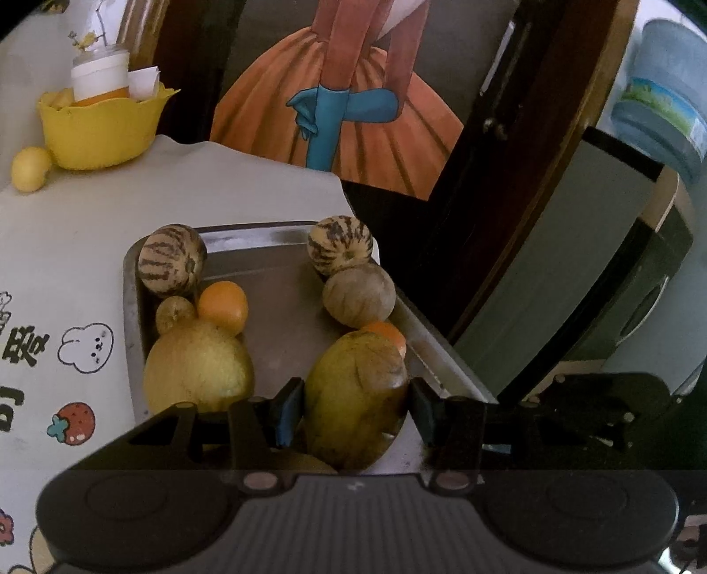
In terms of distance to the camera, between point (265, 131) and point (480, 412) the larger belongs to point (265, 131).
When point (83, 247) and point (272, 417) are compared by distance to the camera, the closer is point (272, 417).
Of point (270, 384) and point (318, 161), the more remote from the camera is point (318, 161).
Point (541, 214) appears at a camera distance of 66.2 centimeters.
